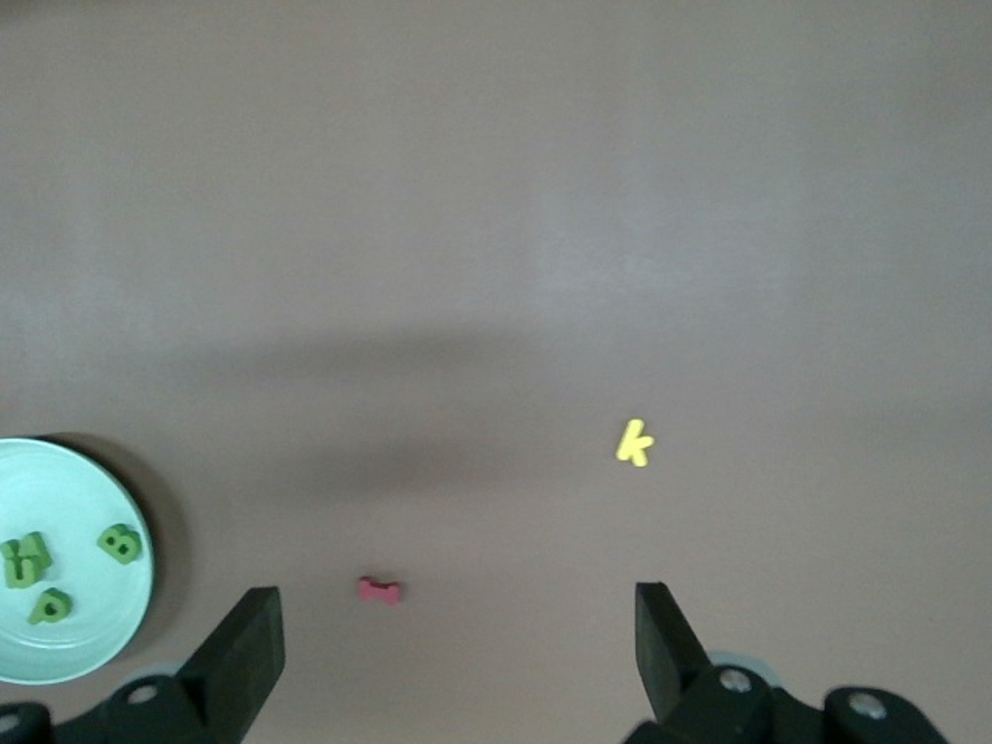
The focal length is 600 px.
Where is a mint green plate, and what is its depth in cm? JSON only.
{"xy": [56, 495], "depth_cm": 47.8}
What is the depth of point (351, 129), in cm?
44.6
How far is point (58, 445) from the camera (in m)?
0.478
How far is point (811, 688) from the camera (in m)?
0.481
